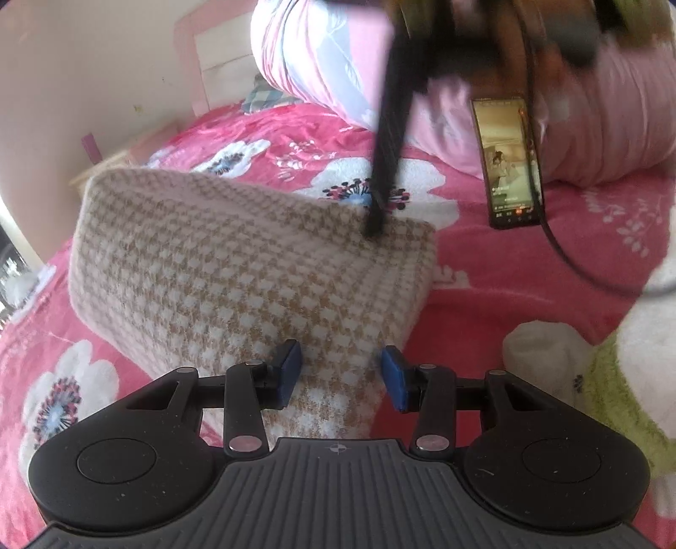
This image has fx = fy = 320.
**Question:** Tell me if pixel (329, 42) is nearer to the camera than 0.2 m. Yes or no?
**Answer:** no

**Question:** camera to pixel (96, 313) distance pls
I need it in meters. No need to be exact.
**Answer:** 0.18 m

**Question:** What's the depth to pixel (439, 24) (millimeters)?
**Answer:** 108 mm

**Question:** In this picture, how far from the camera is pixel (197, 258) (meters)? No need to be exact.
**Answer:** 0.17 m

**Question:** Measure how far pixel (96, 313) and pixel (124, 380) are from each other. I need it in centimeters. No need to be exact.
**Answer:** 14 cm

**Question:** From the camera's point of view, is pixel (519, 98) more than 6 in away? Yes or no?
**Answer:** yes

